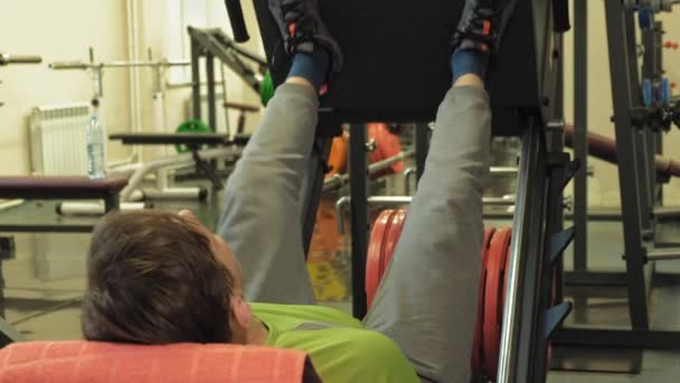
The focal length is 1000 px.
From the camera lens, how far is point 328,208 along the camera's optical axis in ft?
20.8

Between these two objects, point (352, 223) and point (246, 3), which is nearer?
point (352, 223)

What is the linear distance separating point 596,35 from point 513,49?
152 inches

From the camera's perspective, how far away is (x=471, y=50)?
2.19 metres

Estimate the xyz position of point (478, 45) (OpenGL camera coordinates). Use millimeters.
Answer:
(300, 318, -2178)

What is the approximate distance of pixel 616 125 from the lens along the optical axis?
3145mm

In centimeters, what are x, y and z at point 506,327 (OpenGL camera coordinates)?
(33, -27, -197)

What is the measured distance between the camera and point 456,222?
1770mm

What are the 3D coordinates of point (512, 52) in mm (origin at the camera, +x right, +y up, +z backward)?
(399, 322, -2312)

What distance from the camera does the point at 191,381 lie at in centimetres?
100

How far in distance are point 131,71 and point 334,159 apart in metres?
2.47

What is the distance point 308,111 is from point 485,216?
10.1 feet

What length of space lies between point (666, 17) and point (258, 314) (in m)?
4.98

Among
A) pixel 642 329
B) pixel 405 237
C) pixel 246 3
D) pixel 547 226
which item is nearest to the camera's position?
pixel 405 237

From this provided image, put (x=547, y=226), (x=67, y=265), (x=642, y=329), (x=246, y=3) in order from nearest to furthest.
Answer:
(x=547, y=226) < (x=642, y=329) < (x=67, y=265) < (x=246, y=3)

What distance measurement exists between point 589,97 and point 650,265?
2.09 meters

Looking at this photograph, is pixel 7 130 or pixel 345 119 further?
pixel 7 130

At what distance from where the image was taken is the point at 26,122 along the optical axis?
6477 millimetres

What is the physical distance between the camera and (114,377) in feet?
3.37

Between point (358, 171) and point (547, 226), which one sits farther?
point (358, 171)

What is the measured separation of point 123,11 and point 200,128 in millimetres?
1122

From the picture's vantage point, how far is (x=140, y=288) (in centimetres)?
109

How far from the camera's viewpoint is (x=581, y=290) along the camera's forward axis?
4.07 m
